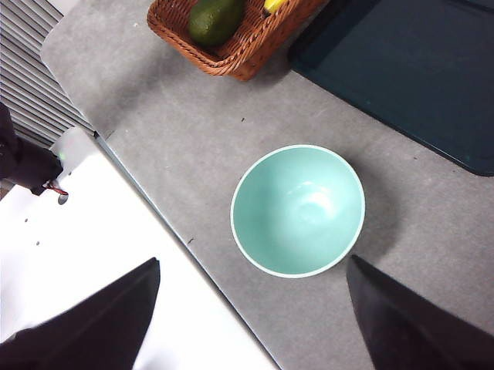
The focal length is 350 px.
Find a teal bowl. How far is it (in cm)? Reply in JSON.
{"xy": [299, 210], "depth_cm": 35.7}
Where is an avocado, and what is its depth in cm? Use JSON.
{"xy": [214, 18], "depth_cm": 44.7}
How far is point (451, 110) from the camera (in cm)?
33.3
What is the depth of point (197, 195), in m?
0.417
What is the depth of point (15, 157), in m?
0.457
